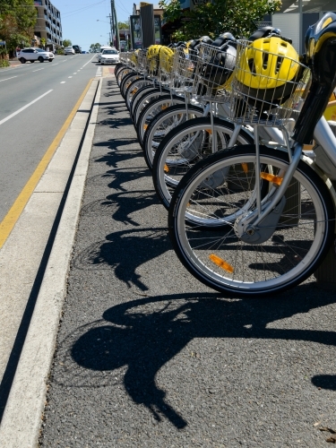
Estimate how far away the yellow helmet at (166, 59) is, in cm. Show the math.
Edge pixels: (168, 47), (164, 71)
Real size ≈ 31.0 cm
Size in the image = sqrt((168 - 164)^2 + (71 - 47)^2) = 24 px
Focal length ≈ 540 px
Depth = focal length * real size / size in the image = 540 * 31.0 / 24 = 697.5 cm
